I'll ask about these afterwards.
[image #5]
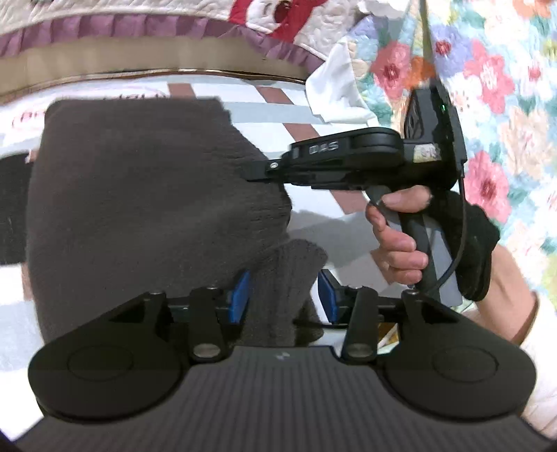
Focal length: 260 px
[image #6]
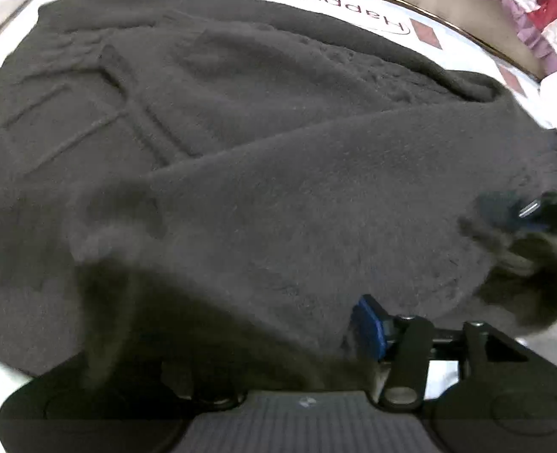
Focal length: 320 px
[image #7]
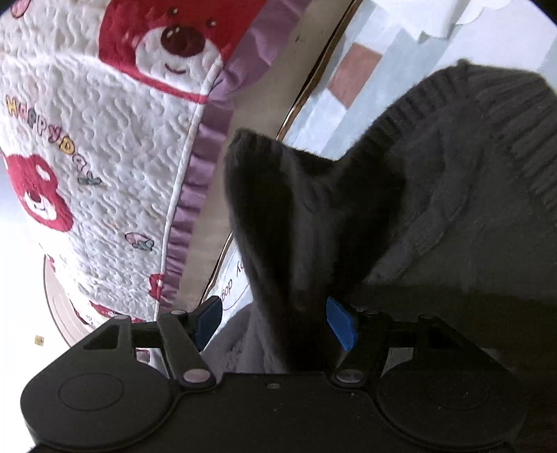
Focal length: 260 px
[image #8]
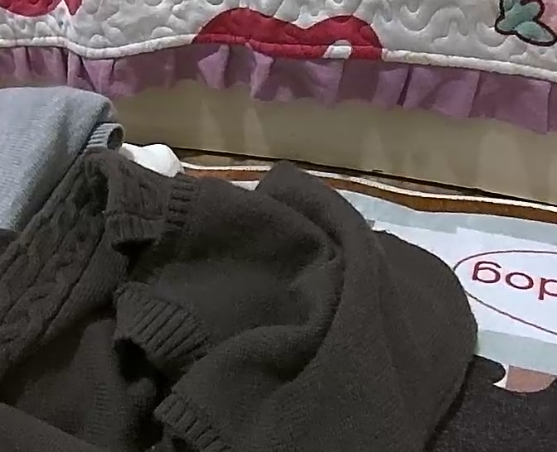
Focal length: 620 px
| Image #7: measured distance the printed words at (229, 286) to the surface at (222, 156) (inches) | 10.0 |
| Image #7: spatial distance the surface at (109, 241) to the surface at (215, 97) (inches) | 16.3 |
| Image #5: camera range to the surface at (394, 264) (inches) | 8.0 |
